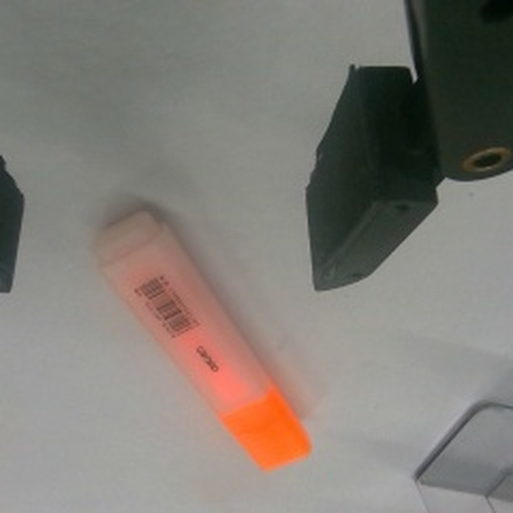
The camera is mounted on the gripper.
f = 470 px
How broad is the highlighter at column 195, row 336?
about 2.3 cm

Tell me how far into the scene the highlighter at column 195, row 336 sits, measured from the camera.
about 15.2 cm

